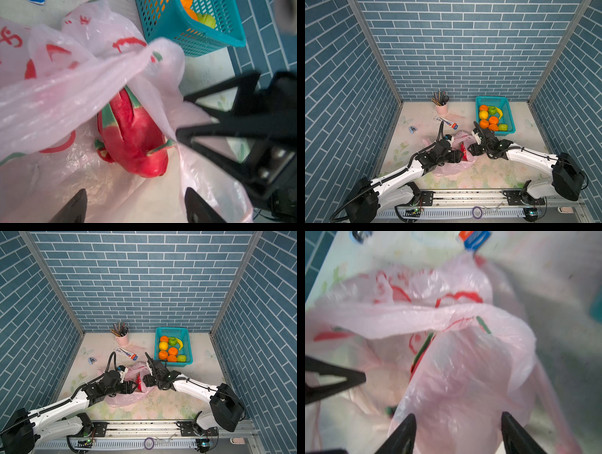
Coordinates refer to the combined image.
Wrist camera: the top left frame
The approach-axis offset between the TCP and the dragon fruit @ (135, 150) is 4.5 centimetres.
